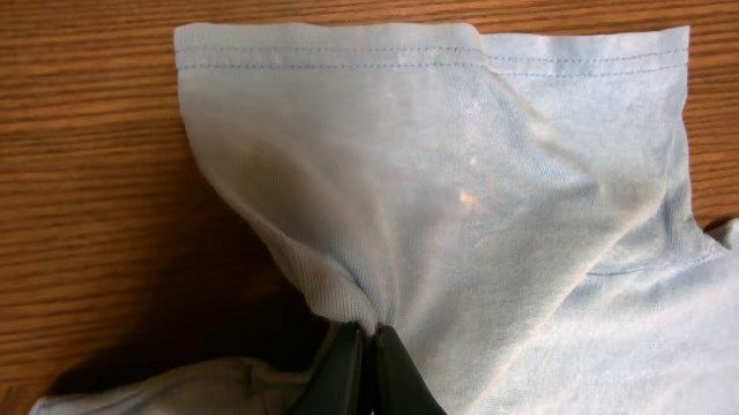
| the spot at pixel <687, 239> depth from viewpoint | 17 cm |
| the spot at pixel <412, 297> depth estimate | 15 cm |
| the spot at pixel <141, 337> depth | 14 cm |
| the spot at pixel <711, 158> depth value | 17 cm |
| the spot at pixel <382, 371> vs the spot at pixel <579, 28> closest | The spot at pixel <382, 371> |
